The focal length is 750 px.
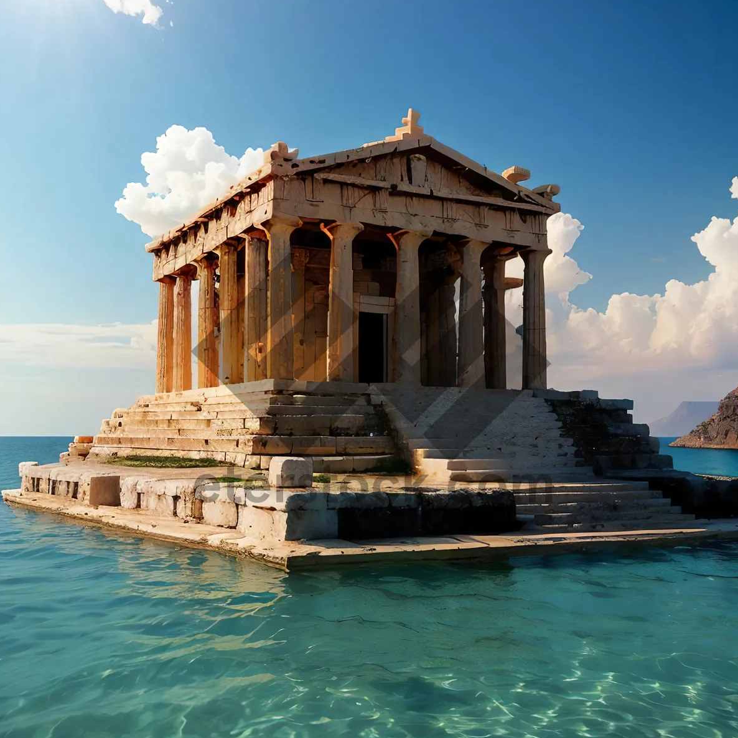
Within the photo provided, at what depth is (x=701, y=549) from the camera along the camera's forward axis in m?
11.0

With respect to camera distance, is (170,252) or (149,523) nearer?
(149,523)

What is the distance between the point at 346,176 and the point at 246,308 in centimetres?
439

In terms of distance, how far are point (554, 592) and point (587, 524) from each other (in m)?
3.74

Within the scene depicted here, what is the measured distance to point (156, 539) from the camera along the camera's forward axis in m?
11.1

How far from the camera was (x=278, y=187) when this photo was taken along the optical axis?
19.0 metres

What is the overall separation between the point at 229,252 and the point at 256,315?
3240 mm

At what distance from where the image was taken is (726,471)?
163 feet

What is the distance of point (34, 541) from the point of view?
11.7 metres

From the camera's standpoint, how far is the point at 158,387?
27.1 metres

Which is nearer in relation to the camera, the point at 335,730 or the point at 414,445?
the point at 335,730

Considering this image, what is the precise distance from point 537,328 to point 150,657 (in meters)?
18.4

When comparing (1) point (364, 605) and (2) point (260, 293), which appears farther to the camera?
(2) point (260, 293)

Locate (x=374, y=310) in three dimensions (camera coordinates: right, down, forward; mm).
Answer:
(161, -1798, 22949)

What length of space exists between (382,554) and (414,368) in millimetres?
11294

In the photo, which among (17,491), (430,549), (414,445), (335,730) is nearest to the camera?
(335,730)

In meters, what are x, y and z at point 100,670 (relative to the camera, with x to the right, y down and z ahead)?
(-2.15, 2.41, 6.02)

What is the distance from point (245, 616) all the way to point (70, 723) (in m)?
2.30

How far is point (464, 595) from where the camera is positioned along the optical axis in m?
8.09

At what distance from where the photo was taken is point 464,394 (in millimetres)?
18924

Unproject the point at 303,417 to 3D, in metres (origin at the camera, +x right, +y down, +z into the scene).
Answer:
(-1.39, 1.02, 15.96)

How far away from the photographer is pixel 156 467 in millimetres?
15654

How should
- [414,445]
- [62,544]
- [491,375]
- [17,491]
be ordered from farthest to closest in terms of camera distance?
[491,375], [17,491], [414,445], [62,544]
